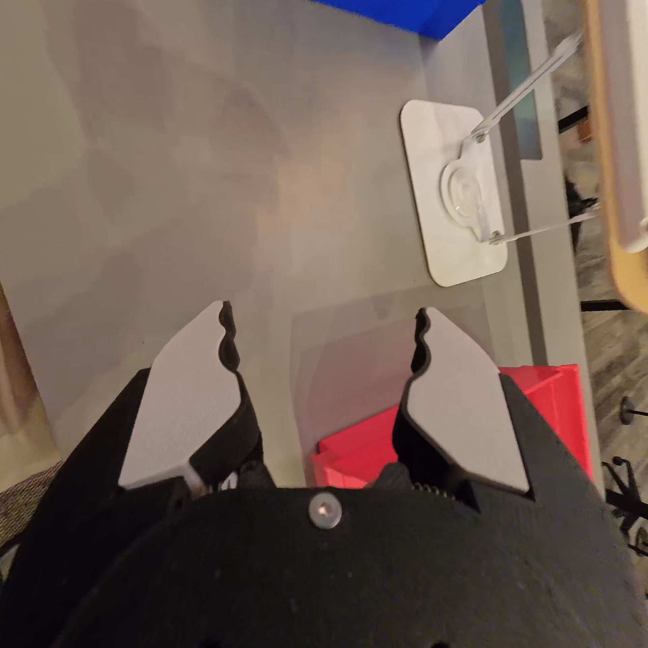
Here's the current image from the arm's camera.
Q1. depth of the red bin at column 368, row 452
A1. Approx. 22.0cm

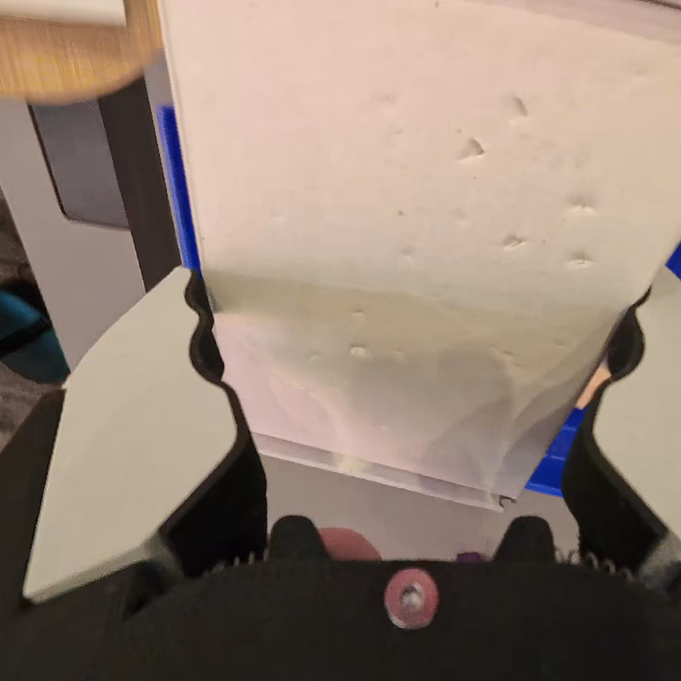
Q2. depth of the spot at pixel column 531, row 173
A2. Approx. 7.7cm

